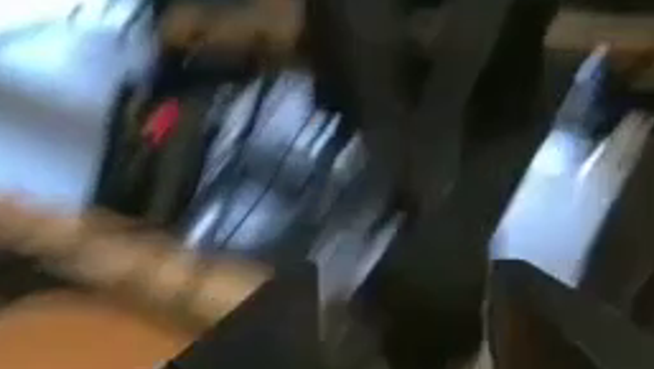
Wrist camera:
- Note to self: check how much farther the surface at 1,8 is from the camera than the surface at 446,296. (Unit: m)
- roughly 3.53 metres
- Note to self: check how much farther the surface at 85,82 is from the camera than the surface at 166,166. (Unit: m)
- roughly 1.43 metres
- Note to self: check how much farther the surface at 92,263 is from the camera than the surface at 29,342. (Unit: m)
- roughly 0.22 metres
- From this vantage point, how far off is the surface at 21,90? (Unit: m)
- roughly 3.30 metres
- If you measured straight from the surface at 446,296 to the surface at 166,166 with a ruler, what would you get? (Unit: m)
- roughly 1.68 metres
